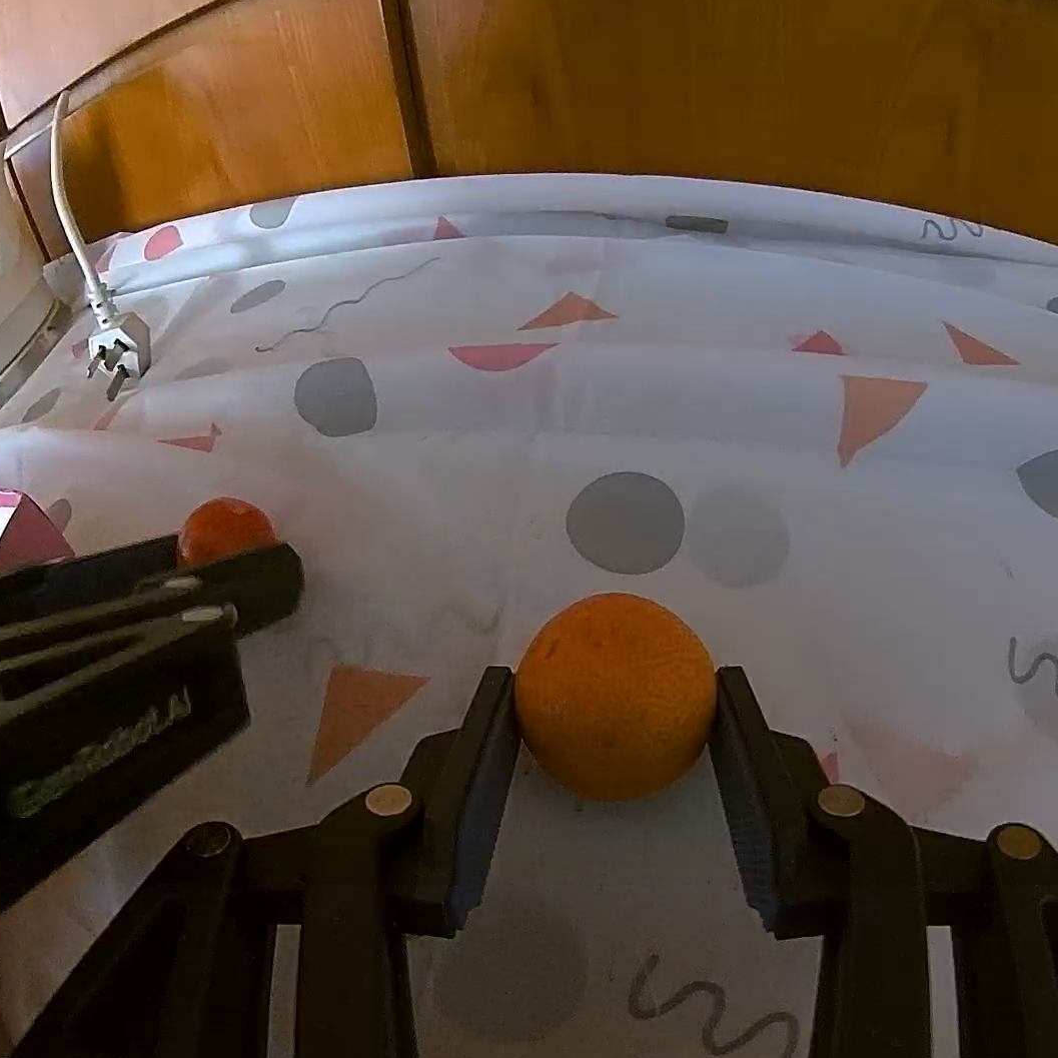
The orange near <617, 694> and the tomato near <226, 529> differ in depth, and the closer of them is the orange.
The span of the orange near <617, 694> from edge to edge is 37 millimetres.
